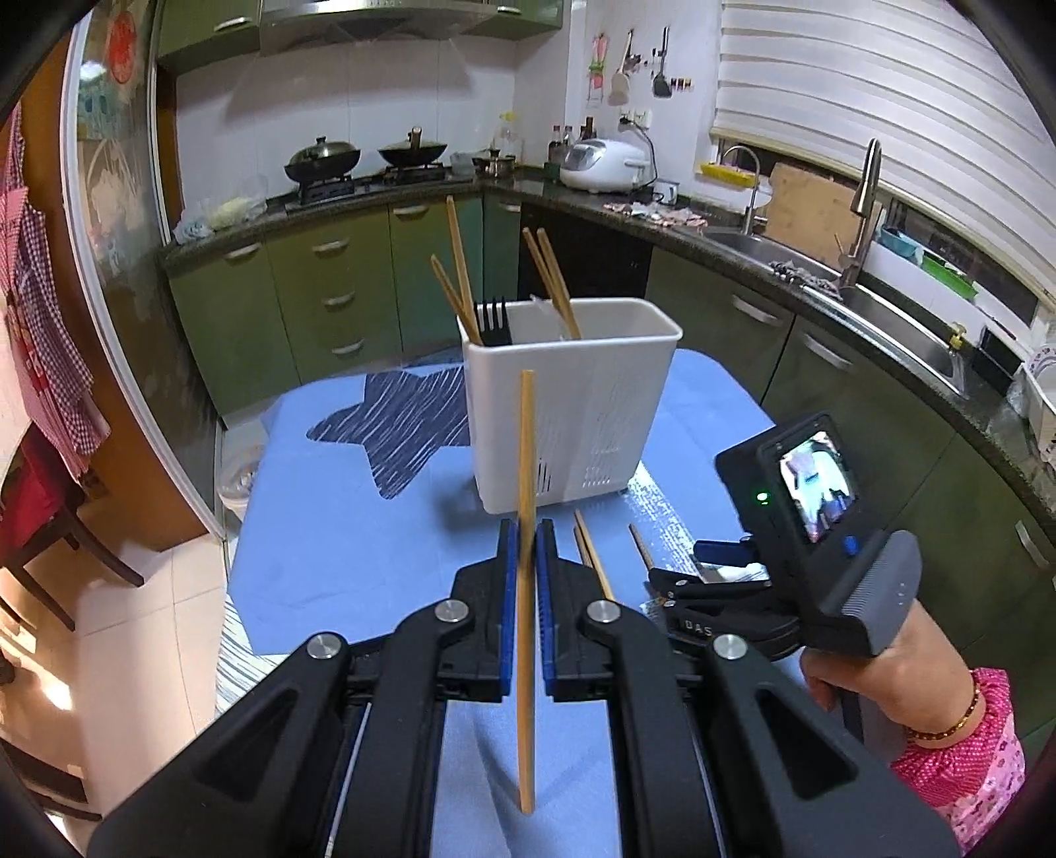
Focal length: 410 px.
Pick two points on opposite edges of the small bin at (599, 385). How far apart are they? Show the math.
Physical size ≈ 13.6 cm
Opposite edges: (467, 412), (661, 394)
Size in the image = √((661 − 467)² + (412 − 394)²) = 195 px
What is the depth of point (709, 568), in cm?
29.2
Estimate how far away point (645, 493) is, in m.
0.35
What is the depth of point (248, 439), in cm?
138.3
